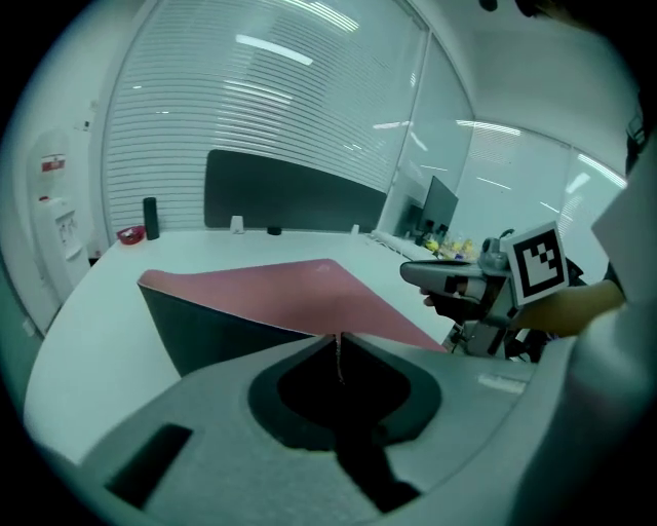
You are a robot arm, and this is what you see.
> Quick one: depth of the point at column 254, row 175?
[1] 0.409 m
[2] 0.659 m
[1] 0.409 m
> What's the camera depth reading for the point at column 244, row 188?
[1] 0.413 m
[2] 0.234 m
[1] 0.413 m
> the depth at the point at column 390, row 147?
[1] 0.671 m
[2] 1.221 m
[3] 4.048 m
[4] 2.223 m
[1] 0.671 m
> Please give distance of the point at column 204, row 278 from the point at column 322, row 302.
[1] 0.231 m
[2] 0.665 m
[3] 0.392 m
[1] 0.231 m
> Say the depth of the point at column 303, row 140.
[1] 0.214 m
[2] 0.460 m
[2] 0.460 m
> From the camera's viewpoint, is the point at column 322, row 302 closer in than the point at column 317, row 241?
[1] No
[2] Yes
[2] Yes
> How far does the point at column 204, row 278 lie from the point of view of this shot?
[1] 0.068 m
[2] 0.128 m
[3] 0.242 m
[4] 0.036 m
[3] 0.242 m
